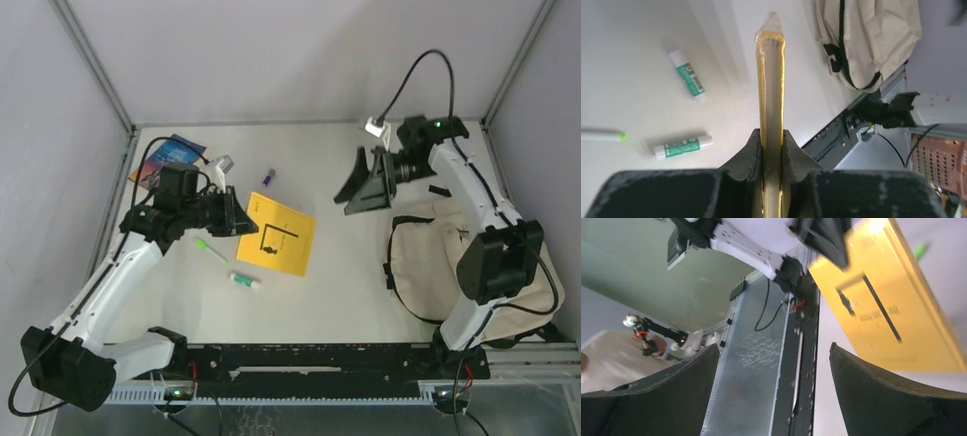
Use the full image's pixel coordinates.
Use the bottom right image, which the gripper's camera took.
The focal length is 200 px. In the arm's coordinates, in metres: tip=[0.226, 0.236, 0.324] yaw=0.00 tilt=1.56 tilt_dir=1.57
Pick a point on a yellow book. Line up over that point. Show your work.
Yellow book: pixel (890, 309)
Where the gripper would land: (904, 418)
Gap right in the picture ≈ 0.069 m (measured parallel to the ground, though from here the point appears left of the landing spot)
Gap up in the picture ≈ 0.098 m
Picture right, in the arm's axes = (cos(yaw), sin(yaw)) = (cos(0.00), sin(0.00)) = (1.000, 0.000)
Picture up, in the arm's axes = (-sin(yaw), cos(yaw)) = (0.000, 1.000)
Move = gap right × picture right + gap up × picture up = 0.069 × (1.000, 0.000) + 0.098 × (0.000, 1.000) = (0.069, 0.098) m
New position = tip + move = (0.226, 0.236) + (0.069, 0.098) = (0.295, 0.334) m
Length of the move = √(0.069² + 0.098²) = 0.120 m
Lined up to begin with (within 0.02 m)? 0.120 ≥ 0.02, so no
